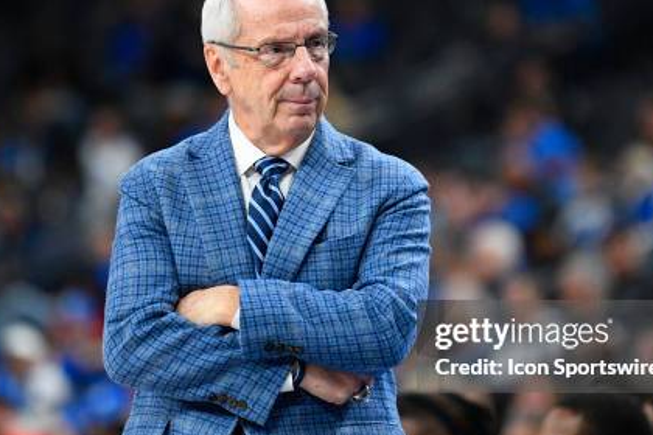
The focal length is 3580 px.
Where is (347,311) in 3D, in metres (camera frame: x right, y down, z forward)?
(0.04, 0.17, 6.62)

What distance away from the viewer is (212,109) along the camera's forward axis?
27257mm

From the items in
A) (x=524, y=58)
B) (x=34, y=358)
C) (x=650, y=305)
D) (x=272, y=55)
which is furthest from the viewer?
(x=524, y=58)

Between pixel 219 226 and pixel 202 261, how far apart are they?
8cm

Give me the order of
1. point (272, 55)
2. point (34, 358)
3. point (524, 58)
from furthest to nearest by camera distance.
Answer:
point (524, 58)
point (34, 358)
point (272, 55)

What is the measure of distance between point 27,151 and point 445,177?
6.12 meters

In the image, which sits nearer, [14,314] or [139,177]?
[139,177]

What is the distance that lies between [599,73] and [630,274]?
27.4 feet

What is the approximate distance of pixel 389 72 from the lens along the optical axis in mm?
29258

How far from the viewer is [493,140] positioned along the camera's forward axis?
2635 centimetres

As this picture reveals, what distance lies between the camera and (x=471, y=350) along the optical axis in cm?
926

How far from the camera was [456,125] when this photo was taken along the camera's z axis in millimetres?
27473

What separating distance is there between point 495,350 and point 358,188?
222cm

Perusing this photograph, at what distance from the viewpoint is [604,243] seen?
20.7m

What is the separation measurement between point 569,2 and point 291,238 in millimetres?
21272

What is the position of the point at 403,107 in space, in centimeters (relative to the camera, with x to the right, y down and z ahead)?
(61, -87, 2846)

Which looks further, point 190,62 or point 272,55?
point 190,62

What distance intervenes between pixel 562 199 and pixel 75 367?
10.7 feet

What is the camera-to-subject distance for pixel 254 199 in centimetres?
702

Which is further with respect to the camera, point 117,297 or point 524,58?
point 524,58

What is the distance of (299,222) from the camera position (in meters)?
6.87

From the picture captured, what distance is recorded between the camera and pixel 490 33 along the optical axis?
28.5 meters

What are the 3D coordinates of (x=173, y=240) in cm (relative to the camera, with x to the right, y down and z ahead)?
(-30, 4, 698)
